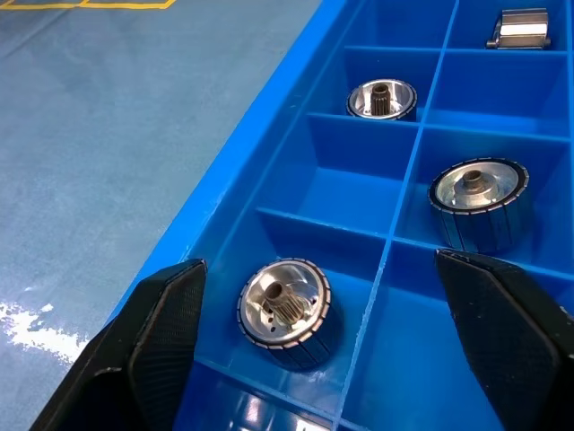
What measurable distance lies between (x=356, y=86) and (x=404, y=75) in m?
0.027

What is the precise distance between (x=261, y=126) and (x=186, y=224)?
0.051 m

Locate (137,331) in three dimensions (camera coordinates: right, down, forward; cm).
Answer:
(-2.8, 2.1, 6.6)

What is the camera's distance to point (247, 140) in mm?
139

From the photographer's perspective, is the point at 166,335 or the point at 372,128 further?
the point at 372,128

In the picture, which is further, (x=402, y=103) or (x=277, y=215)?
(x=402, y=103)

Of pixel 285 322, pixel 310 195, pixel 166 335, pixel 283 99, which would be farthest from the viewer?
pixel 310 195

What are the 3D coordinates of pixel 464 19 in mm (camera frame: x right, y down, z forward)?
(102, -116, 204)

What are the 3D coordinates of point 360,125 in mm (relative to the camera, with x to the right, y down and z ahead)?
(34, -44, 167)

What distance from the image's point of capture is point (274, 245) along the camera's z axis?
0.158 m

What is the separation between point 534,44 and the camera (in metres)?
0.185

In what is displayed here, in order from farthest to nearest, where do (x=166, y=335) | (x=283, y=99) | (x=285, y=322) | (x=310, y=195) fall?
(x=310, y=195) > (x=283, y=99) > (x=285, y=322) > (x=166, y=335)

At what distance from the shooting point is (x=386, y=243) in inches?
4.96

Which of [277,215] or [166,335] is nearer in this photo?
[166,335]

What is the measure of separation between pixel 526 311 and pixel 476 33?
0.200 meters

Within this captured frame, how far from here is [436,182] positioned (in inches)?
6.04

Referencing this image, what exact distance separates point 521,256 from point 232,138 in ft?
0.422

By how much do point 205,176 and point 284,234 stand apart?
1.59 inches

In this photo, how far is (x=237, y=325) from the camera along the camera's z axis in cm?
14.4

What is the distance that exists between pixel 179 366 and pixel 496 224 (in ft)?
0.402

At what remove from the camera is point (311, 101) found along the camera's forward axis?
0.567ft

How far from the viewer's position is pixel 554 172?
14.4 centimetres

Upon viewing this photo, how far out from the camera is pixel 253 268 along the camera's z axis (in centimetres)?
14.7
